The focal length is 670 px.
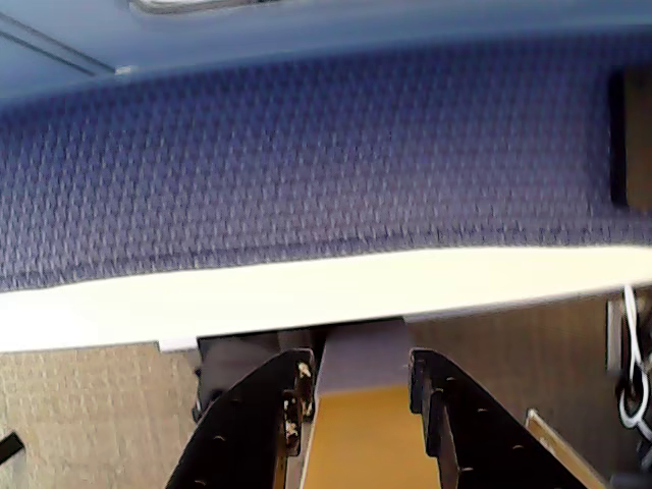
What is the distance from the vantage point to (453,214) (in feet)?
1.06

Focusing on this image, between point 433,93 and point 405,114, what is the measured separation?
17mm

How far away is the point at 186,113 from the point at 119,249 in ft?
0.24

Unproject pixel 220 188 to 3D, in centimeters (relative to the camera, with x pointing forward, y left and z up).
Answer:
(32.0, 6.2, 2.5)

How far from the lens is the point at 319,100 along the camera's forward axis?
1.033ft

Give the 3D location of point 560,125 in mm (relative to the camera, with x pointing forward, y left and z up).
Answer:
(317, -102, 56)

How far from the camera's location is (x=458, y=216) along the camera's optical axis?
322 millimetres

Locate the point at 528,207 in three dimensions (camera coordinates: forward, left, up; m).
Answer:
(0.322, -0.087, 0.016)

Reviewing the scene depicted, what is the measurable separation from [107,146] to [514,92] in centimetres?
19.8

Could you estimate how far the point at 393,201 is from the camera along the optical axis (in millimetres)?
321

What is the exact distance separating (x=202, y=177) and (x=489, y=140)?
13.9 centimetres

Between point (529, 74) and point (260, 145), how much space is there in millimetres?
133

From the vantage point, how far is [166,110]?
31.6 cm

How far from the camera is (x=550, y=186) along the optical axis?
0.32 meters

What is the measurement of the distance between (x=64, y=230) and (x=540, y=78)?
0.801 ft

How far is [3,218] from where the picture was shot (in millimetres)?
323

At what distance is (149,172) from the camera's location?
1.047 feet

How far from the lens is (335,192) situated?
1.051ft
